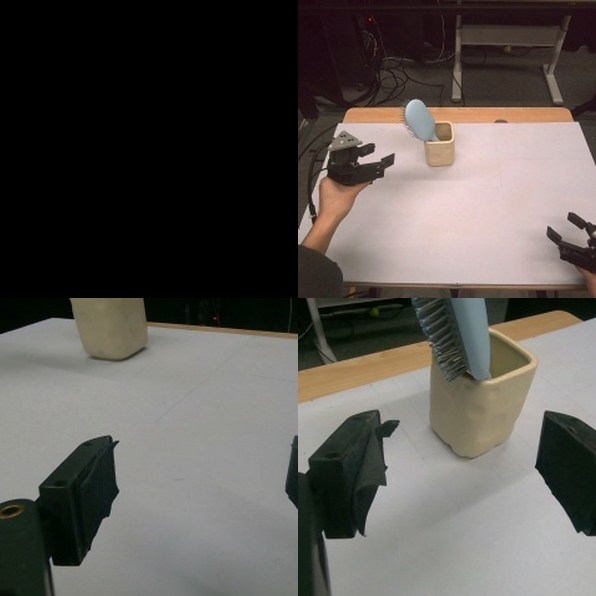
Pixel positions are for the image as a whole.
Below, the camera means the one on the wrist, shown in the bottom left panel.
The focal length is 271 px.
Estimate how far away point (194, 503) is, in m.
0.172
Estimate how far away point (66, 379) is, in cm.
34.7
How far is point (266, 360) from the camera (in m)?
0.346
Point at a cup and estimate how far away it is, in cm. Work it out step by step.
Pixel: (108, 327)
Opposite edges: (78, 329), (147, 329)
Apparent span = 147 - 78 = 69 px
True span ≈ 9.5 cm
Depth = focal length · true span / apparent span = 271 · 9.5 / 69 = 37.3 cm
